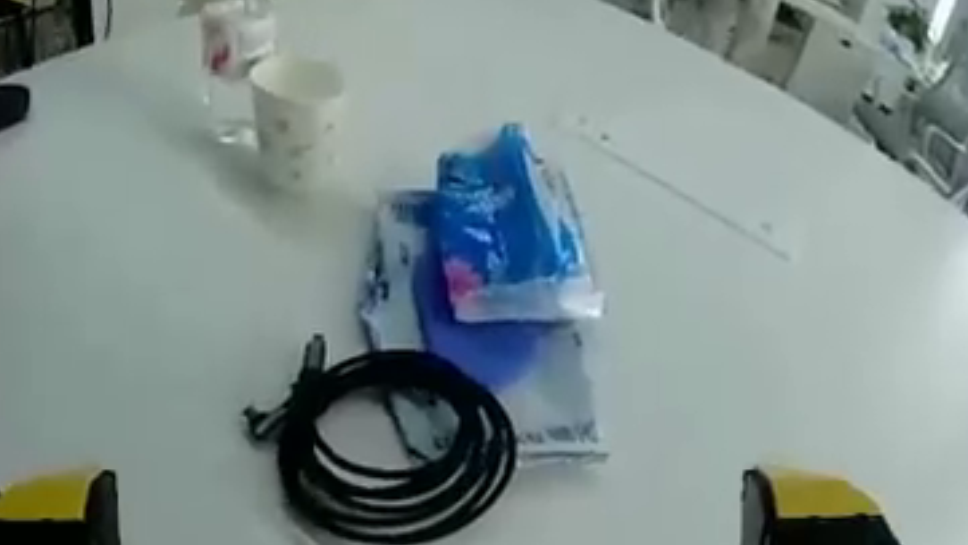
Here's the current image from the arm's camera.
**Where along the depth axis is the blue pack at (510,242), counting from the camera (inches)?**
~13.4 in

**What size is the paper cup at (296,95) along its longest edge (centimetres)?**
~9.9 cm

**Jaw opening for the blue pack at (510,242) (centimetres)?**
~9.2 cm

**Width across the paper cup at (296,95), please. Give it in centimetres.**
~5.8 cm

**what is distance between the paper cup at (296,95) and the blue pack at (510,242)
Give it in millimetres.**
~188 mm

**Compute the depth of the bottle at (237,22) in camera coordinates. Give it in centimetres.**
~37.8 cm

